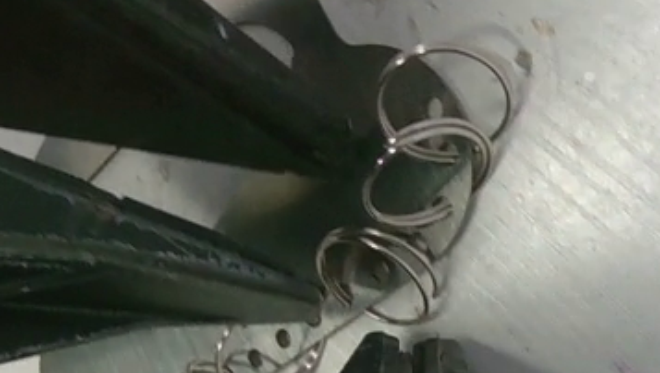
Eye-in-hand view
What is the true 3D distance from the surface at (409, 78) to the surface at (65, 183)? Report lengths in inches. Answer in a sentence.
I get 2.5 inches.
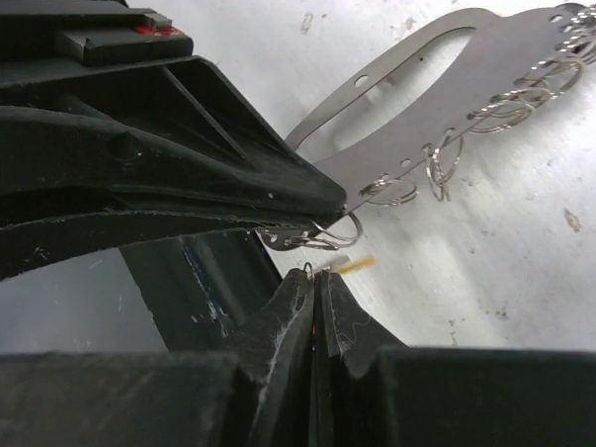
What is the true 3D distance from the surface at (520, 144) to the surface at (384, 300)? Report lengths in inches. Answer in a sentence.
I get 4.2 inches.
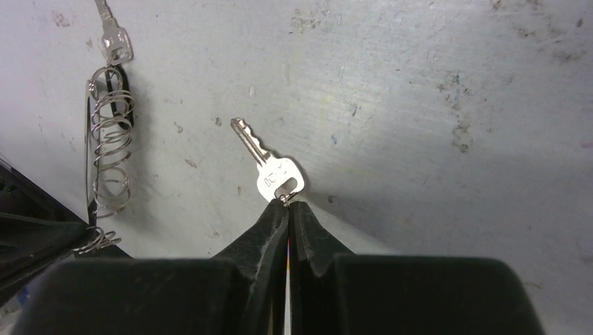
What is the true 3D distance from the surface at (550, 126) to the surface at (349, 137)? Report lengths in inches. Answer in a sentence.
I get 2.7 inches.
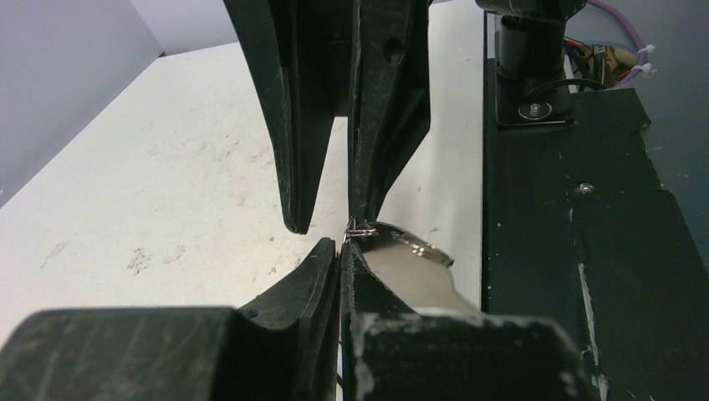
What is the true 3D distance from the surface at (566, 134) to the surface at (338, 51)? Report lengths in inches. Answer in a sentence.
I get 10.4 inches.
